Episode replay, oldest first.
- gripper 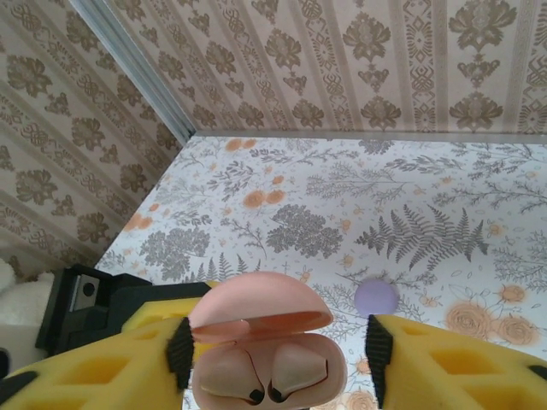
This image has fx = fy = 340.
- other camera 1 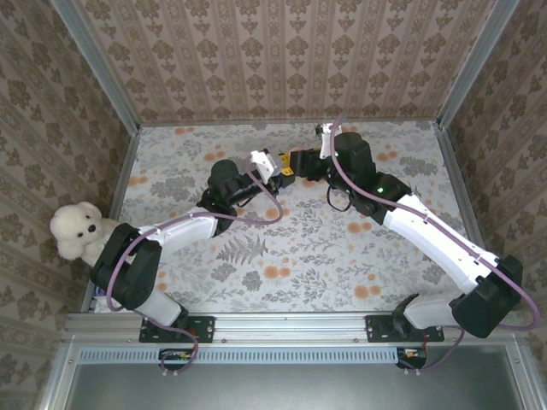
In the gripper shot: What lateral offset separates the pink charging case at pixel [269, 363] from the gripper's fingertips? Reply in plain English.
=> The side-to-side move that centers the gripper on the pink charging case at pixel [269, 363] is 3 millimetres left.
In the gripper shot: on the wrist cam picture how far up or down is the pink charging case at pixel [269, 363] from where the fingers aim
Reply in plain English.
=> Measured in the wrist cam image, the pink charging case at pixel [269, 363]'s vertical distance from the end effector's aim line is 14 millimetres down.
